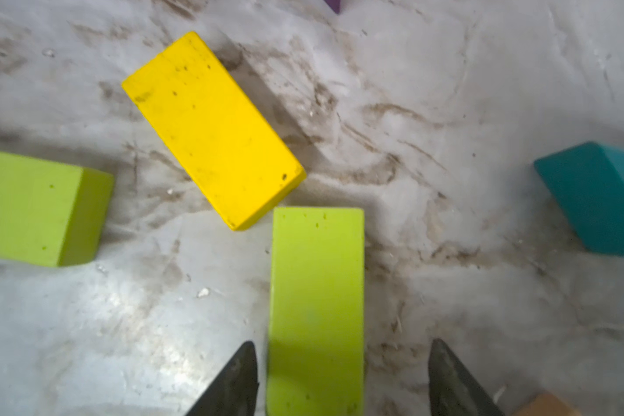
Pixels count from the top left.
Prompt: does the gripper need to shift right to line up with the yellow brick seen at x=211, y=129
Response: No.

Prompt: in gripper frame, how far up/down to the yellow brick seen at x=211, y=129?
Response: 2.4 inches up.

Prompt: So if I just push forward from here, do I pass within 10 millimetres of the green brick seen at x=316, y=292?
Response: No.

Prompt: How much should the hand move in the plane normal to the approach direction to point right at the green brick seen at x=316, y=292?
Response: 0.4 inches left / 0.8 inches up.

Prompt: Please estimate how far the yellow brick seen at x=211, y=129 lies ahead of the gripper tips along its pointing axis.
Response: Around 1.2 inches.

